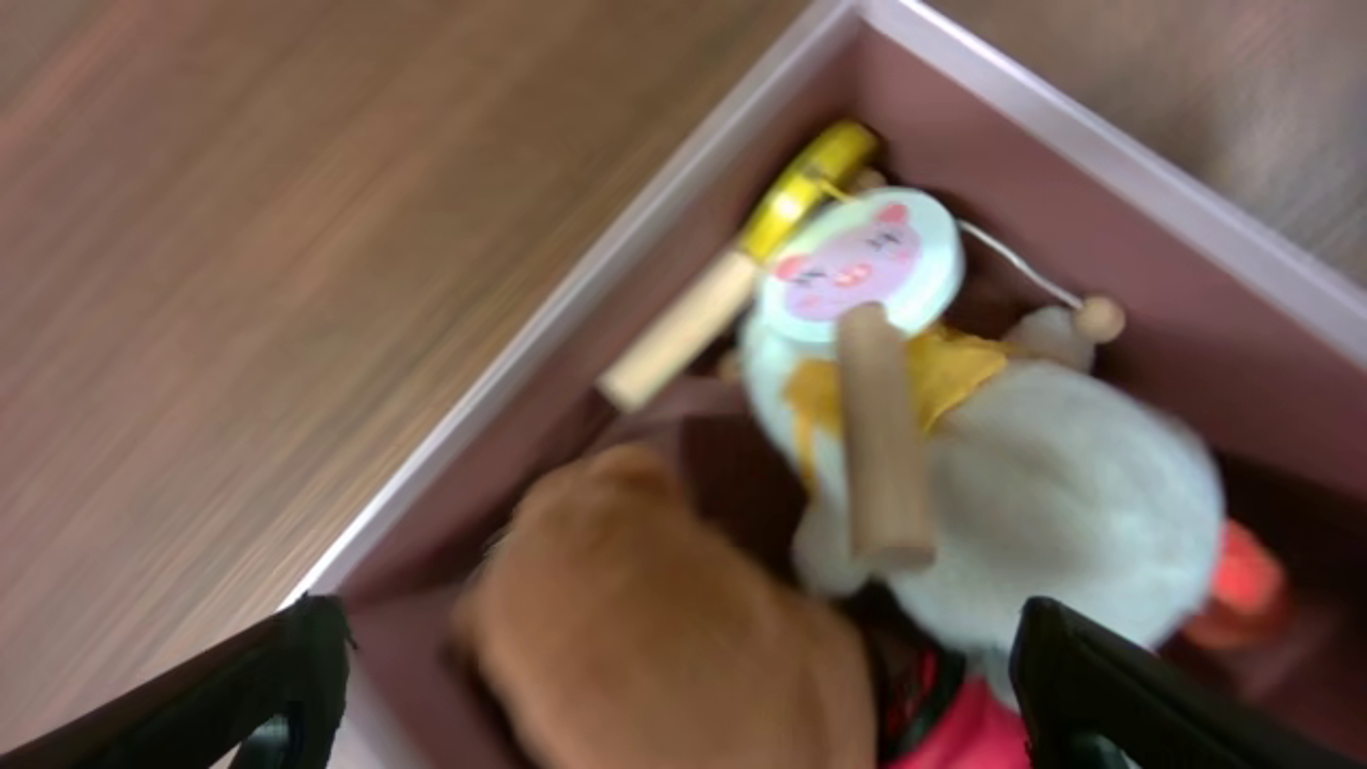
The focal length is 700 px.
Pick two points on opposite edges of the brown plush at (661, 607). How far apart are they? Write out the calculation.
Physical size ≈ 8.6 cm
Edges: (458, 607), (827, 607)
Size in pixels = 827 − 458 = 369 px
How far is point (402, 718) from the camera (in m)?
0.151
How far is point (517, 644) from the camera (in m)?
0.150
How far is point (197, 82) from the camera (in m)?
0.276
